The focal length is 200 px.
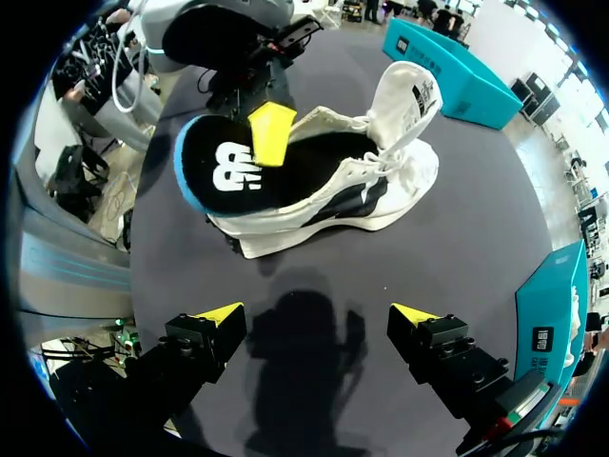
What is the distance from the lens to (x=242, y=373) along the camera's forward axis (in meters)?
0.186

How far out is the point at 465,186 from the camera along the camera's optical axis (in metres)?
0.279

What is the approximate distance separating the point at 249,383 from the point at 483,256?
15.31 inches

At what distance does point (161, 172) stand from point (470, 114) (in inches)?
26.41

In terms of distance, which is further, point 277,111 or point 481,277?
point 481,277

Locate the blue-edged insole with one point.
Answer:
[217,167]

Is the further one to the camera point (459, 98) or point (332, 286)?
point (459, 98)

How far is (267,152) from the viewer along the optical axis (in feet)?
0.374

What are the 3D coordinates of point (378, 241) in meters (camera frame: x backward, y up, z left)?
(-0.242, -0.009, -0.075)

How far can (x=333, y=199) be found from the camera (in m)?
0.153

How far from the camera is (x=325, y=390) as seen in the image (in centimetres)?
18.6

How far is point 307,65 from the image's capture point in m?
0.354

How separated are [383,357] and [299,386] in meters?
0.108

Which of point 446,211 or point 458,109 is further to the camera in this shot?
point 458,109

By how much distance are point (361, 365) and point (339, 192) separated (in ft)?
0.646

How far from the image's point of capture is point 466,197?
273mm

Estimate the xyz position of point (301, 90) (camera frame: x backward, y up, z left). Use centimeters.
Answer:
(-31.7, 27.9, 3.2)

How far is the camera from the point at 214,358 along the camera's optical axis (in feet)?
0.210
